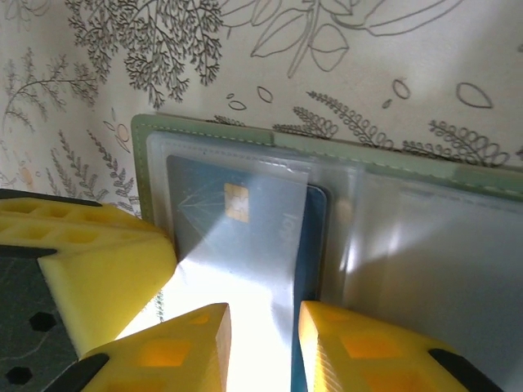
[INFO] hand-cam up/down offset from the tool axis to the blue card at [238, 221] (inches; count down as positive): -0.8
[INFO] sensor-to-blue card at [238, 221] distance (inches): 4.2
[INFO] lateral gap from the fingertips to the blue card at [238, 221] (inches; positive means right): -0.4
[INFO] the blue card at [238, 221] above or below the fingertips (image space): above
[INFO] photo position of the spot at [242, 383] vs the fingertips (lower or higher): lower
